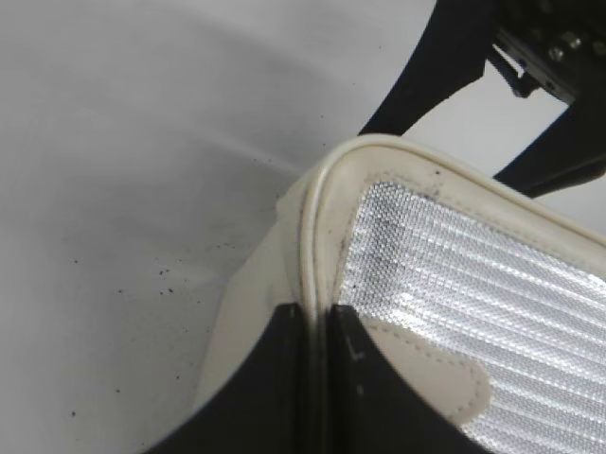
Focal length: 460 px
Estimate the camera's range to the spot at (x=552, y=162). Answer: 16.7 cm.
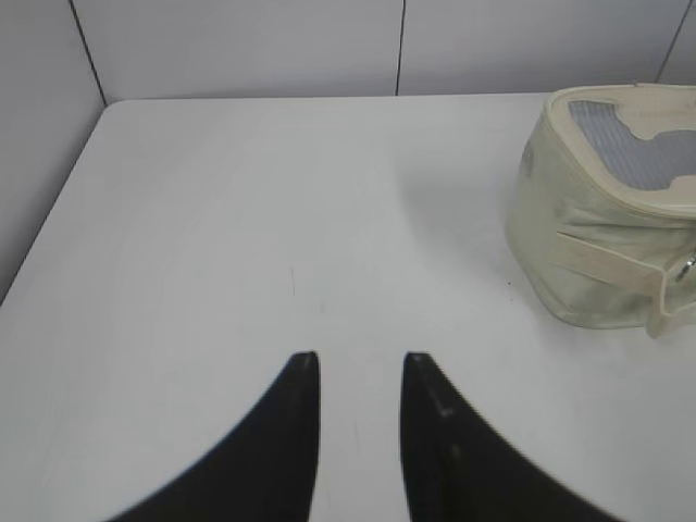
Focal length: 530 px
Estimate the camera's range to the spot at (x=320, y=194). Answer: 56.6 cm.
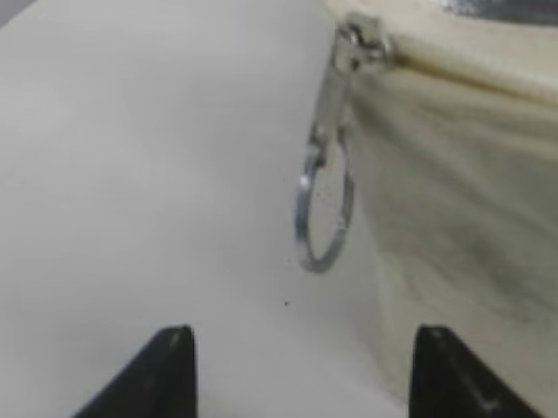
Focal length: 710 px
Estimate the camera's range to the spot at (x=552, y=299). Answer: 12.7 cm.
